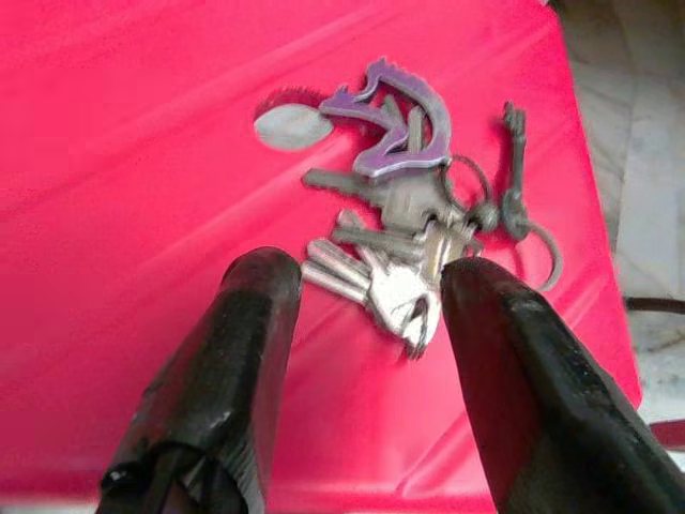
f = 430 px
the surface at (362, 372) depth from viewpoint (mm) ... 128
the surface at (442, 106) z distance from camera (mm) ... 167
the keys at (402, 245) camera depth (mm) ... 142
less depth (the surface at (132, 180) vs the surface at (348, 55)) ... surface at (132, 180)
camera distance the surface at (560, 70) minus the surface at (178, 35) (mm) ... 42
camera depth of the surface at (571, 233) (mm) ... 170
